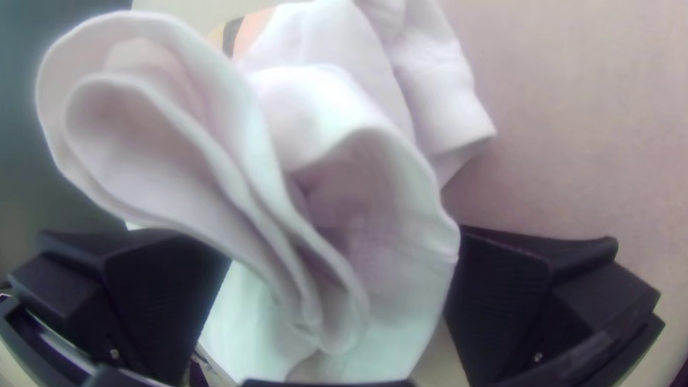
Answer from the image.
What depth does the camera see the spot at pixel [482, 1] at?
69 mm

Checking: how far is the spot at pixel [478, 185] from the spot at pixel [401, 38]?
56 mm

Okay, how far behind the spot at pixel [535, 309] does the spot at pixel [478, 185] sit?
43 mm

How much distance lies between the spot at pixel [535, 309] and the spot at pixel [527, 173], point to point?
49 mm

is the spot at pixel [401, 38] further away than 170 mm from cam
no

Can you tell how far the spot at pixel [372, 44] is from the camera?
67 mm

